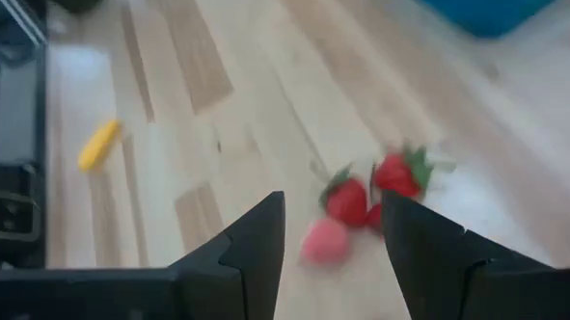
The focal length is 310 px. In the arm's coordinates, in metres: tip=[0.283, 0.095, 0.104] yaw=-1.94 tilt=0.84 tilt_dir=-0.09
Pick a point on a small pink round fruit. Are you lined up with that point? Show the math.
Small pink round fruit: at (325, 251)
Where the gripper would land if it went straight down: (371, 247)
Offset right in the picture ≈ -0.026 m
Offset up in the picture ≈ -0.005 m
Picture right, in the arm's axes = (cos(yaw), sin(yaw)) = (cos(-1.94), sin(-1.94)) = (-0.361, -0.933)
Picture up, in the arm's axes = (-sin(yaw), cos(yaw)) = (0.933, -0.361)
Move = offset right × picture right + offset up × picture up = -0.026 × (-0.361, -0.933) + (-0.005) × (0.933, -0.361) = (0.005, 0.026) m
Target = tip + move = (0.283, 0.095) + (0.005, 0.026) = (0.288, 0.121) m
Distance to move = √(0.005² + 0.026²) = 0.026 m
Lined up (within 0.02 m)? 0.026 ≥ 0.02, so no
